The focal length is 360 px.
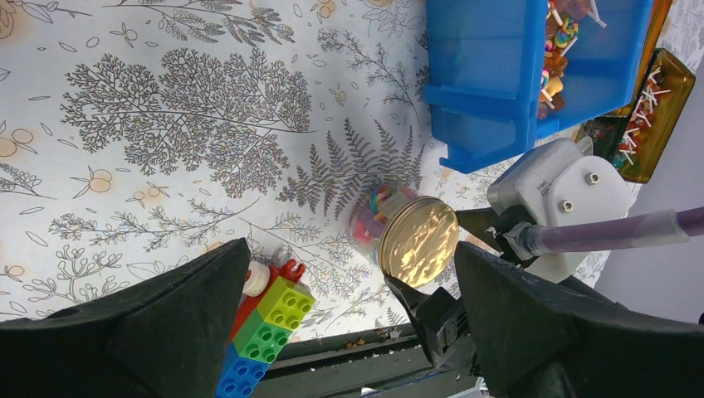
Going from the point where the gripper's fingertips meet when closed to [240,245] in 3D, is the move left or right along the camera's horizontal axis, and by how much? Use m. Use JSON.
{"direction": "left", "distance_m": 0.042}

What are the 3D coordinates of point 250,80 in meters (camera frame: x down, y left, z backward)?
(-0.086, 0.073, -0.249)

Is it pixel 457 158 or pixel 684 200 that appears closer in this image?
pixel 457 158

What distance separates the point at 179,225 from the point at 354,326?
224mm

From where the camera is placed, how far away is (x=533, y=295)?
8.6cm

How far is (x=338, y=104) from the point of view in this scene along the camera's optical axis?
0.959 feet

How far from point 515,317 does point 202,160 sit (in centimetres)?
22.6

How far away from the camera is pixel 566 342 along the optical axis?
70 mm

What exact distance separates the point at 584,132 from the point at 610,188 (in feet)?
1.402

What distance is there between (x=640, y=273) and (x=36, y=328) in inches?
36.72

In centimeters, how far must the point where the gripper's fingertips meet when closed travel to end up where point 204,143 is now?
15.4

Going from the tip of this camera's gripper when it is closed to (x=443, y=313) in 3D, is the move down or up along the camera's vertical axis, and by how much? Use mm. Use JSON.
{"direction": "down", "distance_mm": 39}

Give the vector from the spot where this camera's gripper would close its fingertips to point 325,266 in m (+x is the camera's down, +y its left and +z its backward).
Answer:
(0.043, 0.026, -0.195)

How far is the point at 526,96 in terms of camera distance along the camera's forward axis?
0.243m

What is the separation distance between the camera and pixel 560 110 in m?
0.367

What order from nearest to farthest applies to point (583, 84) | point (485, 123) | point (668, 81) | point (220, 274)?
point (220, 274) → point (485, 123) → point (583, 84) → point (668, 81)

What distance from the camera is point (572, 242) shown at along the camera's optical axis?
0.416ft

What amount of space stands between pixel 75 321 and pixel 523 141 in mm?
269

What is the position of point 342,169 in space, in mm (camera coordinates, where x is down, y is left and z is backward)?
(-29, 10, -317)

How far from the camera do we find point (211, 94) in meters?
0.239

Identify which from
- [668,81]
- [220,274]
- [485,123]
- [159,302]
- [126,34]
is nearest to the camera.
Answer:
[159,302]

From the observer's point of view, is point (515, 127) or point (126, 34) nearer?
point (126, 34)

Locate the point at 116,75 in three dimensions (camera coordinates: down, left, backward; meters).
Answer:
(-0.075, 0.140, -0.208)

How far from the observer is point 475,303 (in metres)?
0.122

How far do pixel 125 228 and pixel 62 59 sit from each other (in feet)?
0.350

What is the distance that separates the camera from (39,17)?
0.183 metres

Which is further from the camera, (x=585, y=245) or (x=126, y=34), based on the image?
(x=126, y=34)
